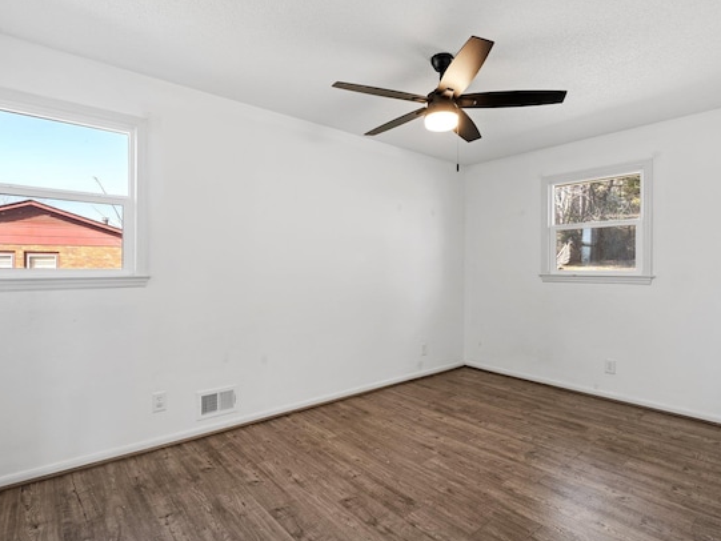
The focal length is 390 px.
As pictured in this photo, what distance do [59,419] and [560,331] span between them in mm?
4377

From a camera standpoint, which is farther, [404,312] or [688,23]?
[404,312]

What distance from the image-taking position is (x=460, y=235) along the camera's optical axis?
16.7ft

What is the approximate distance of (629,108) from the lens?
126 inches

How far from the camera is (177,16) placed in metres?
2.08

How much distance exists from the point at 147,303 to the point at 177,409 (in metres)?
0.81

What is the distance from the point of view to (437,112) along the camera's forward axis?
231cm

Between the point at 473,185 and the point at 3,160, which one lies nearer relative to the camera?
the point at 3,160

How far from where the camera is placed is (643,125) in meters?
3.60

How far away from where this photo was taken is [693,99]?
3.02m

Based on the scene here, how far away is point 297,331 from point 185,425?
1.13m

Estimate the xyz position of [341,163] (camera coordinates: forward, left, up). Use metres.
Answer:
(3.83, 0.18, 1.05)

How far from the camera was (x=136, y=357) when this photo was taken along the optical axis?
2698 mm

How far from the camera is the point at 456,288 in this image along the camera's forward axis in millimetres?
5027

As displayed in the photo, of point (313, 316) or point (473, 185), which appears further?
point (473, 185)

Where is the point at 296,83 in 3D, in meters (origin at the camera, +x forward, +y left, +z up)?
(2.82, 0.46, 1.35)

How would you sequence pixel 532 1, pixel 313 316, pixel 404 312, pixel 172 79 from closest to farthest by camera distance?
pixel 532 1 → pixel 172 79 → pixel 313 316 → pixel 404 312

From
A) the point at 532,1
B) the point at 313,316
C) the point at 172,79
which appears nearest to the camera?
the point at 532,1

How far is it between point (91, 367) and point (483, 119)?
3.52 m

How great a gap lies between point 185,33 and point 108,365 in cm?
211

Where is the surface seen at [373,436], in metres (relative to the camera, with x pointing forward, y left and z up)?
(3.00, -0.10, -1.26)

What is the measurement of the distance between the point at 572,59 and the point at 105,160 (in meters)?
3.09

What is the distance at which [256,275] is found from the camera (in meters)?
3.28
